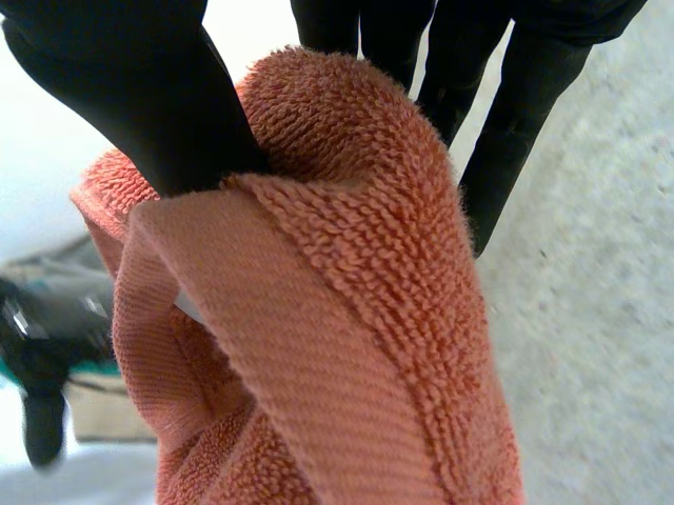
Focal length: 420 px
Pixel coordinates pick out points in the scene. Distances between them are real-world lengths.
Operator: Between pixel (x=574, y=424) and pixel (x=100, y=359), how far is it?
Robot: ~66.4 centimeters.
Operator: Compute the depth of pixel (x=80, y=316) in camera coordinates.
Robot: ~60.1 centimeters.
Operator: depth of pixel (x=513, y=416)
Robot: ~61.4 centimeters.
Operator: distance from camera to pixel (x=16, y=361)?
Robot: ~52.0 centimeters.
Operator: i need the depth for pixel (x=100, y=359)
Robot: ~57.7 centimeters.
Operator: Camera distance of pixel (x=648, y=419)?
Robot: ~51.9 centimeters.
Operator: Depth estimate for pixel (x=574, y=424), please.
Robot: ~56.6 centimeters.
